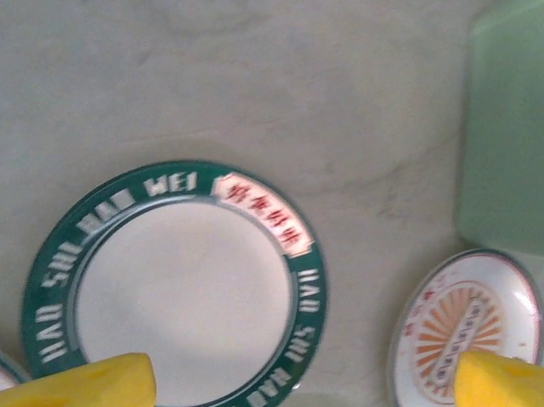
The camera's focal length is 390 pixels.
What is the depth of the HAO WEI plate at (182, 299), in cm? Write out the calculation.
True span ≈ 18.0 cm
Edges: (61, 218), (298, 383)
Apparent span = √((298 − 61)² + (383 − 218)²) = 289 px
Distance from the camera = focal length × true span / apparent span = 390 × 18.0 / 289 = 24.3 cm
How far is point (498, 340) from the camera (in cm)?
36.6
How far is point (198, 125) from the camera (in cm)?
24.6
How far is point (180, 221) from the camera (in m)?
0.245
